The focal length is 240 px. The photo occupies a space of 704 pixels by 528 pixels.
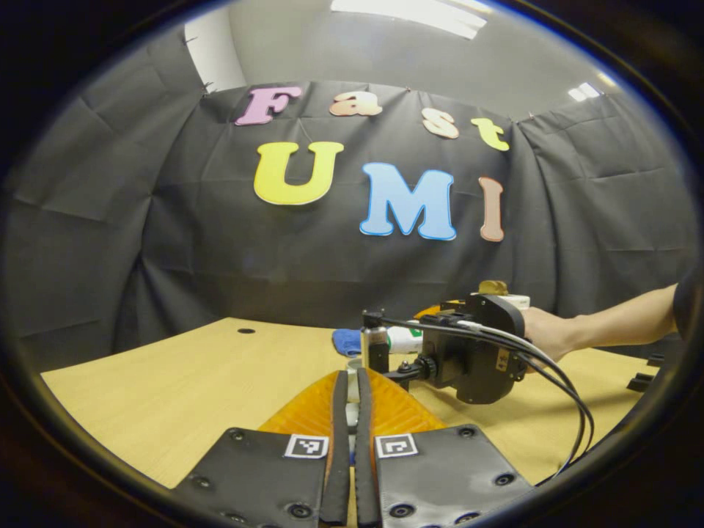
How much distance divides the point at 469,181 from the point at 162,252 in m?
1.30

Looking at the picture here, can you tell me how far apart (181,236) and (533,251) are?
1501mm

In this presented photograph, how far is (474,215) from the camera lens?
86.6 cm

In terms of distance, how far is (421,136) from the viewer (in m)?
0.88

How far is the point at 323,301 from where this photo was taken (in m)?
0.82

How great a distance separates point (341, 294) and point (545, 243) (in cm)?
101.1

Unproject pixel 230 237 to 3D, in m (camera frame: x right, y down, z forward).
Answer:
(-0.443, -0.113, 0.783)

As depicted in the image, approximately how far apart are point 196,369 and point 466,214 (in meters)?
1.03

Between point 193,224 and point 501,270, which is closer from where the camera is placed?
point 193,224

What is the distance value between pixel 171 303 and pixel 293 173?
75.5cm

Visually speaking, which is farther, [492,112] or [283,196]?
[492,112]

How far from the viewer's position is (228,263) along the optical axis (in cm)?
78.4

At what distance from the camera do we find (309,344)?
0.62m

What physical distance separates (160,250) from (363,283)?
80.7cm

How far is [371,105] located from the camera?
2.948ft

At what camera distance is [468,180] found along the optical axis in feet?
2.87

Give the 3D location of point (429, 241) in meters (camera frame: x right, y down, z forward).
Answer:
(0.284, -0.094, 0.839)

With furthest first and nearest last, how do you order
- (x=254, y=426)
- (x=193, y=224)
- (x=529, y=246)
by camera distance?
(x=529, y=246) > (x=193, y=224) > (x=254, y=426)

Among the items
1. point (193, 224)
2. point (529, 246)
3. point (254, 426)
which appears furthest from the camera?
point (529, 246)

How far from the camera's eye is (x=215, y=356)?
0.43m

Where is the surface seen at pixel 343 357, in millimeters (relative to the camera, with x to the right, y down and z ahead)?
(-21, 258, 537)

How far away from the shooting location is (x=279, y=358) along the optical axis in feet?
1.59

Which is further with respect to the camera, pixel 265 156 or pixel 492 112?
pixel 492 112
